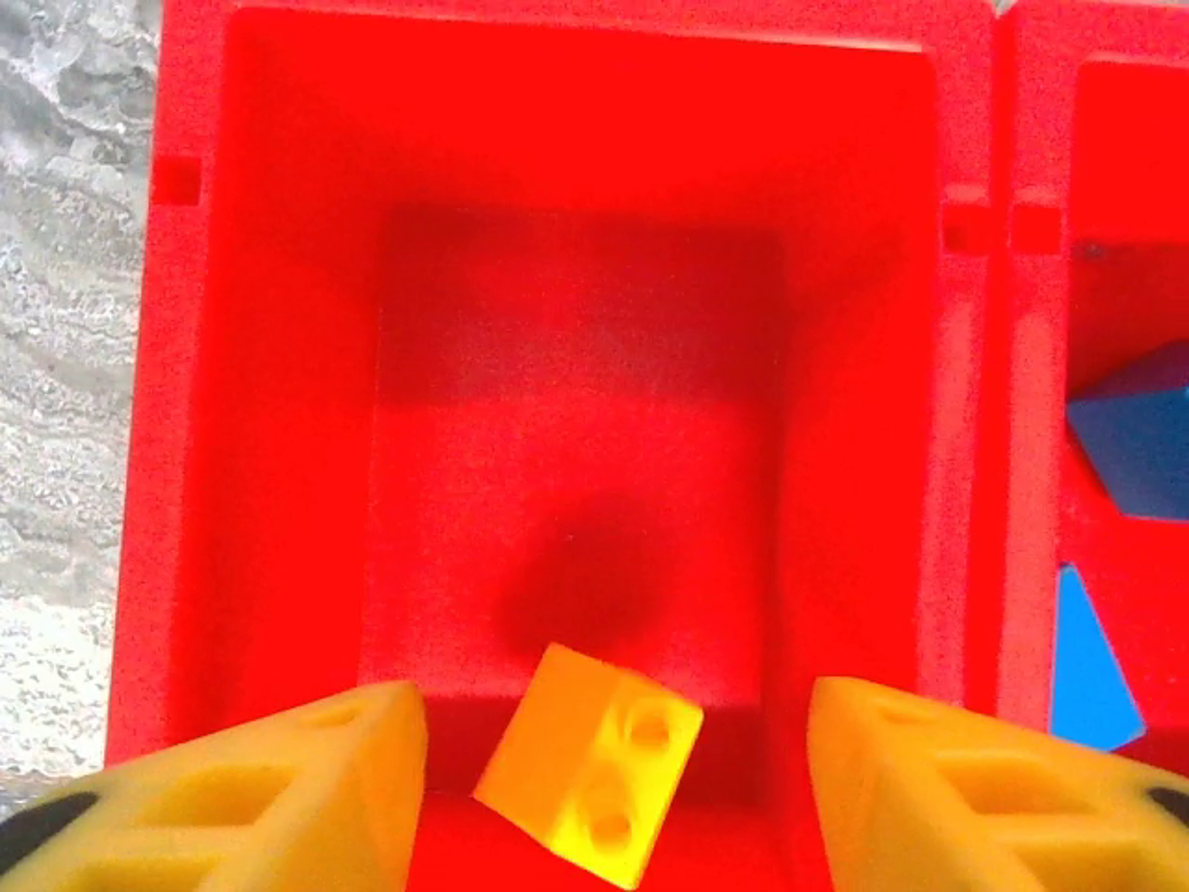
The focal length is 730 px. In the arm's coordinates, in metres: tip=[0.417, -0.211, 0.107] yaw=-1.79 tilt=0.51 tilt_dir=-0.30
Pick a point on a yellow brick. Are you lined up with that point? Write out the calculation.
Yellow brick: pixel (587, 762)
Where the gripper would land: (598, 612)
Error right in the image ≈ -0.003 m
Error up in the image ≈ -0.016 m
Image right, in the arm's axes = (cos(yaw), sin(yaw)) = (cos(-1.79), sin(-1.79)) = (-0.217, -0.976)
Image up, in the arm's axes = (-sin(yaw), cos(yaw)) = (0.976, -0.217)
Move = error right × image right + error up × image up = -0.003 × (-0.217, -0.976) + (-0.016) × (0.976, -0.217) = (-0.015, 0.006) m
Goal = tip + move = (0.417, -0.211) + (-0.015, 0.006) = (0.402, -0.205) m
Distance to move = √((-0.015)² + 0.006²) = 0.016 m
Lined up (within 0.02 m)? 0.016 < 0.02, so yes
